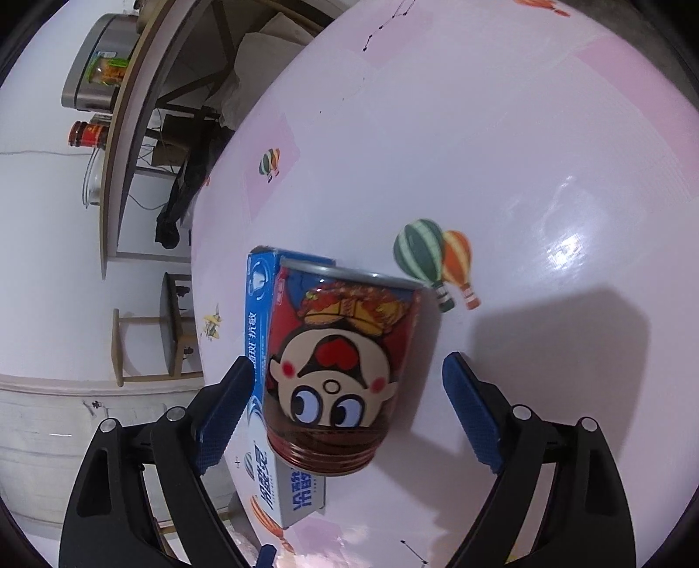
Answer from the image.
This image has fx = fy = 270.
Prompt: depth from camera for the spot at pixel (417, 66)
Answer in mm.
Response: 125 mm

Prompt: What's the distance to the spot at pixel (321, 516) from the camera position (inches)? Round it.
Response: 6 in

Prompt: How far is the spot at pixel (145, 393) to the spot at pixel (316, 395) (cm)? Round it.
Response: 164 cm

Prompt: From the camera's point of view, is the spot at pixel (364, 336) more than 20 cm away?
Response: nope

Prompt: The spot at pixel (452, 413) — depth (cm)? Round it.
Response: 11 cm

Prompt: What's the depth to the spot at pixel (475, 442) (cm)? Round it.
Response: 7 cm

